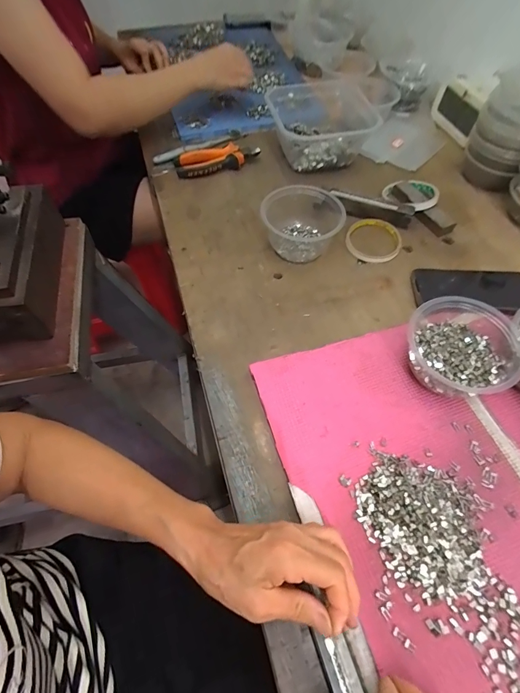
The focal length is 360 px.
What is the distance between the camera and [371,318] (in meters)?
0.481

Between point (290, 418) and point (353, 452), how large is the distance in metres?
0.074

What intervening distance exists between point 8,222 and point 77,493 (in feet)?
1.214

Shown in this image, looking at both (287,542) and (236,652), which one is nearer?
(287,542)

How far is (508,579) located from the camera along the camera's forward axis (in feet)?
1.041

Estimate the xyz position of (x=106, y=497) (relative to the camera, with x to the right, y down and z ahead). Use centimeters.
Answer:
(-13.4, 13.2, 31.5)

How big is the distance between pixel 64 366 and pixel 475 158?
728 millimetres

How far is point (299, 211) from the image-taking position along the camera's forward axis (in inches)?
21.72

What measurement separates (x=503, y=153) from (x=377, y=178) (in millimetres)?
192

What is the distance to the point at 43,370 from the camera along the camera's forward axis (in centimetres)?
48.0

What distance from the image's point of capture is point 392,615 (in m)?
0.303

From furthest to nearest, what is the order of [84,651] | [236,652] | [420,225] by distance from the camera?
1. [420,225]
2. [236,652]
3. [84,651]

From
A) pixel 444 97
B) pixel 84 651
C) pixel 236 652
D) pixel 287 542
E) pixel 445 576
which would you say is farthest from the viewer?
pixel 444 97

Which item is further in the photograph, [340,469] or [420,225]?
[420,225]

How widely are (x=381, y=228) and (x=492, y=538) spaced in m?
0.435

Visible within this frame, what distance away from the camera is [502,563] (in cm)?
32.4

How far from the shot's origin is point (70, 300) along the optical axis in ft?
1.770

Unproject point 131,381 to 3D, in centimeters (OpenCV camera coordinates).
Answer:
(-43.4, 12.0, 122.7)

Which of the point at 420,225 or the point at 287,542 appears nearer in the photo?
the point at 287,542

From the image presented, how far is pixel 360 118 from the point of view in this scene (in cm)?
74.3

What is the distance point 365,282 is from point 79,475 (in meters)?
0.418

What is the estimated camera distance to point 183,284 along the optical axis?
503mm

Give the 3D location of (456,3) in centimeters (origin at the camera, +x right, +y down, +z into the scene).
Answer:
(33.4, -58.2, 61.5)
